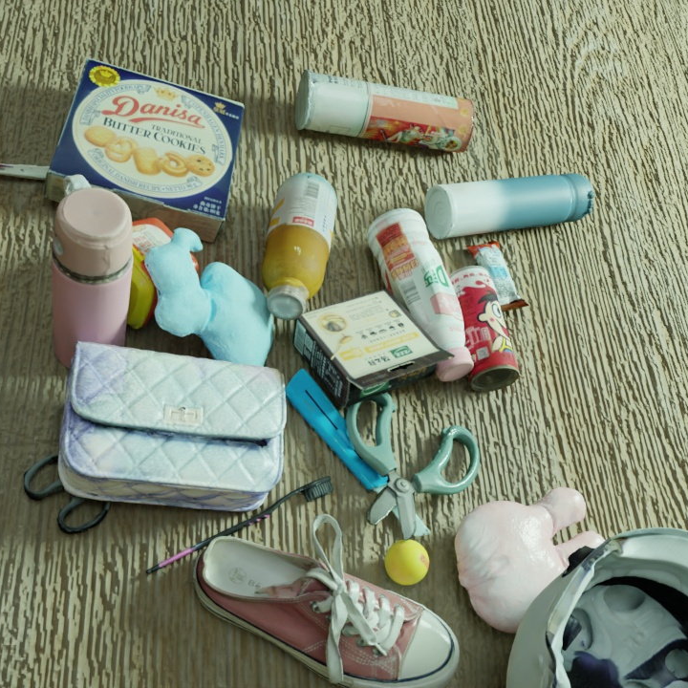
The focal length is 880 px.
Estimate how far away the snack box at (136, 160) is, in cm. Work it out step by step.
Edges: (66, 117), (233, 175)
True size parallel to the image plane ≈ 19.2 cm
Apparent size = √((233 - 66)² + (175 - 117)²) = 177 px
Distance = focal length · true size / apparent size = 880 · 19.2 / 177 = 95.5 cm
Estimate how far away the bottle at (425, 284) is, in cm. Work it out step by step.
Edges: (385, 212), (462, 377)
True size parallel to the image plane ≈ 19.7 cm
Apparent size = √((462 - 385)² + (377 - 212)²) = 182 px
Distance = focal length · true size / apparent size = 880 · 19.7 / 182 = 95.3 cm
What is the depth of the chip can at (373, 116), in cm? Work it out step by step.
Edges: (296, 98), (473, 126)
True size parallel to the image plane ≈ 22.1 cm
Apparent size = √((473 - 296)² + (126 - 98)²) = 179 px
Distance = focal length · true size / apparent size = 880 · 22.1 / 179 = 108.6 cm
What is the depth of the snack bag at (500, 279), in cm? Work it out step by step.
Edges: (481, 244), (511, 309)
True size parallel to the image plane ≈ 8.3 cm
Apparent size = √((511 - 481)² + (309 - 244)²) = 72 px
Distance = focal length · true size / apparent size = 880 · 8.3 / 72 = 101.4 cm
